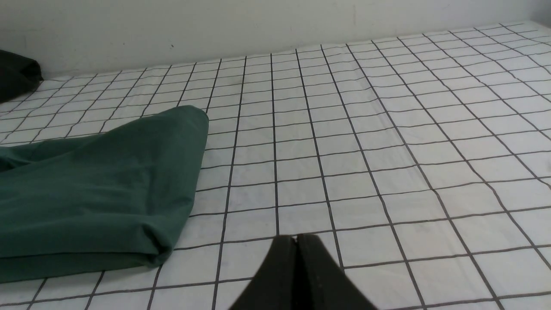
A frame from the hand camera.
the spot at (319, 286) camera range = 8 cm
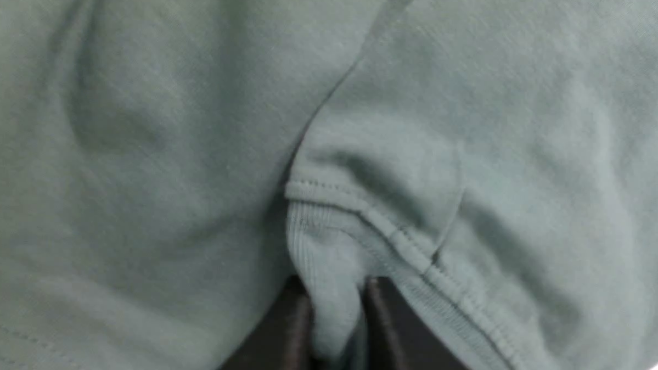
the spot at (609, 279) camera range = 12 cm
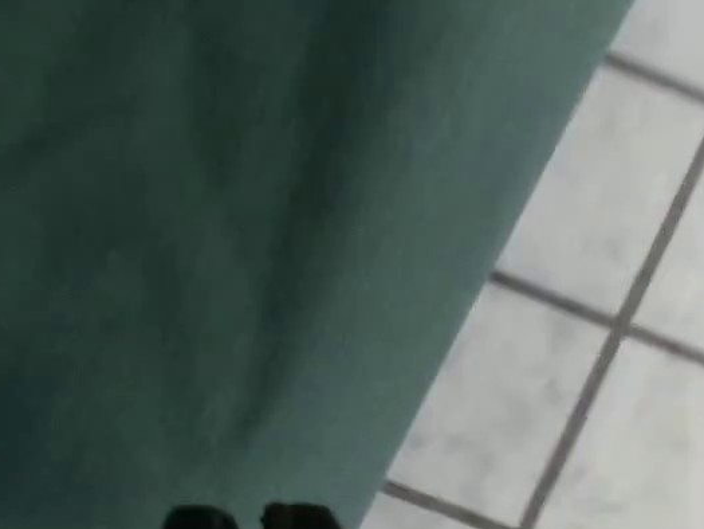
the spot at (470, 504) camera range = 21 cm
